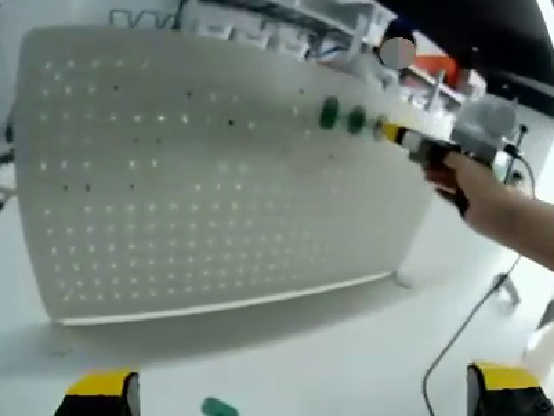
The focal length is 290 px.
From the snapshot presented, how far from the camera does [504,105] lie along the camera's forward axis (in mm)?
240

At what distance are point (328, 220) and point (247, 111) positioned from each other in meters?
0.223

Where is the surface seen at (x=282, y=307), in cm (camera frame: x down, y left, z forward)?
(16.7, -0.8, 47.6)

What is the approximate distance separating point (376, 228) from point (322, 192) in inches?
6.80

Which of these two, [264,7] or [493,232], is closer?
[493,232]

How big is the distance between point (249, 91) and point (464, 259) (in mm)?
903

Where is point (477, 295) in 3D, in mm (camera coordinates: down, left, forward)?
(229, -547, 643)

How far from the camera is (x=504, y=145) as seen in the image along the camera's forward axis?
25.4 centimetres

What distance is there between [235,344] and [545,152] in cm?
590.0

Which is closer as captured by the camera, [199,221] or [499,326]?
[199,221]

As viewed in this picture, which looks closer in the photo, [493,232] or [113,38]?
[113,38]

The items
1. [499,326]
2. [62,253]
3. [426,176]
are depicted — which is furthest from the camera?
[499,326]

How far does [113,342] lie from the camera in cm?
32.5

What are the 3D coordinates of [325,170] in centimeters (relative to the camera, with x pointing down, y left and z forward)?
(-5.3, -6.8, 41.2)

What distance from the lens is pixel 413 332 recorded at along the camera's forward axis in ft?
1.546

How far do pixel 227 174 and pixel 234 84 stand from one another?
0.106 m

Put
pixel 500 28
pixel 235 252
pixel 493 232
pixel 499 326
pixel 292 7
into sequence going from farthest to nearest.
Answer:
pixel 500 28, pixel 292 7, pixel 499 326, pixel 235 252, pixel 493 232

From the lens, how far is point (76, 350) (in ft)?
0.948

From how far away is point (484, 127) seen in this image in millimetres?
258

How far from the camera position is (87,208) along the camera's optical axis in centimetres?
28.0

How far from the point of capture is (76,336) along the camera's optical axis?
308 millimetres

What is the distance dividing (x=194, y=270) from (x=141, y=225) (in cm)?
10.2

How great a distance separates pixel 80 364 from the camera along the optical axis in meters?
0.274
